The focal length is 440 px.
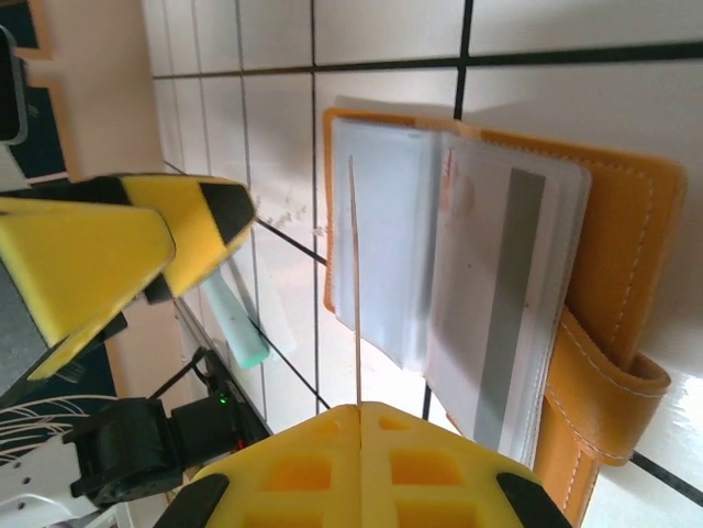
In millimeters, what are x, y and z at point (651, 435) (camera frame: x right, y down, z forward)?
(79, 44, 113)

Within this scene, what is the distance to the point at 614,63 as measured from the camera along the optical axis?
4.04 inches

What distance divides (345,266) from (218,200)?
6.5cm

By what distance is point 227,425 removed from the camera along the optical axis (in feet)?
1.43

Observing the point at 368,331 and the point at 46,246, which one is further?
the point at 368,331

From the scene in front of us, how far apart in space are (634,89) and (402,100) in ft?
0.28

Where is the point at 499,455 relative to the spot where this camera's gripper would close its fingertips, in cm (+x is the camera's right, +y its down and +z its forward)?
(2.1, -0.5, -2.6)

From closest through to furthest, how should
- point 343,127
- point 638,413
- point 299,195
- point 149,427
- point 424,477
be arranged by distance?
point 424,477
point 638,413
point 343,127
point 299,195
point 149,427

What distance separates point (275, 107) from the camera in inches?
10.26

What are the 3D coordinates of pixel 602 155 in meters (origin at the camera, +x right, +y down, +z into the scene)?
(0.062, -0.028, 0.105)

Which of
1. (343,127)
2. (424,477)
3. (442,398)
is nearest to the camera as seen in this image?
(424,477)

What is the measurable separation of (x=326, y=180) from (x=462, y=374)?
0.12m

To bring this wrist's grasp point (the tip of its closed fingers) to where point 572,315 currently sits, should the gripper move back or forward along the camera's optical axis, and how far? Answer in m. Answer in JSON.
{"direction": "forward", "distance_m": 0.020}

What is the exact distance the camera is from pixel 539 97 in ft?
0.39

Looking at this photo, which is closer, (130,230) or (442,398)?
(130,230)

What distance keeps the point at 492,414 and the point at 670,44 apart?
105 millimetres

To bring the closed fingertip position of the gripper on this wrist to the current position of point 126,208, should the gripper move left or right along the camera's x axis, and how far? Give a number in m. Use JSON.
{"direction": "left", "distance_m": 0.064}

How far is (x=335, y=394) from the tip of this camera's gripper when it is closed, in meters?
0.18

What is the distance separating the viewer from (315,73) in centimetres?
21.5

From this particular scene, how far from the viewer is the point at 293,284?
28.9cm

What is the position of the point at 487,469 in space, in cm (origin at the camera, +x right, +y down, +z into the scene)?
(2.0, 2.9, 6.3)

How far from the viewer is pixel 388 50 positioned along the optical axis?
168mm

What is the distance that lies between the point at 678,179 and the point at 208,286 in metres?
0.35

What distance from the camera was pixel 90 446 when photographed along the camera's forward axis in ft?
1.25

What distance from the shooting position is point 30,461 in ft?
1.20

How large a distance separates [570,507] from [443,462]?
3.41 inches

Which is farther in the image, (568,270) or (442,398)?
(442,398)
